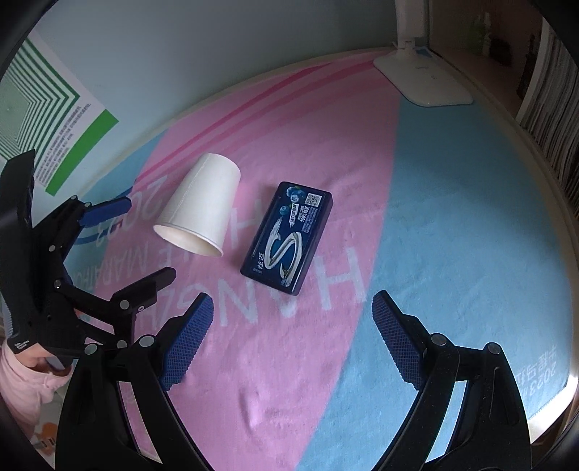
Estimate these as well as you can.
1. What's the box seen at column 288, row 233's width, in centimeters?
Approximately 5.1 cm
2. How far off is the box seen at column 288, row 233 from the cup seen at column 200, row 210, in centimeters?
Approximately 7.6 cm
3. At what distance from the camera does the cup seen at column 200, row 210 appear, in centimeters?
Approximately 17.2 cm
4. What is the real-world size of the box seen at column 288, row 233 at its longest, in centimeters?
Approximately 8.9 cm
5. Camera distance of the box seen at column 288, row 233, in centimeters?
Approximately 17.9 cm
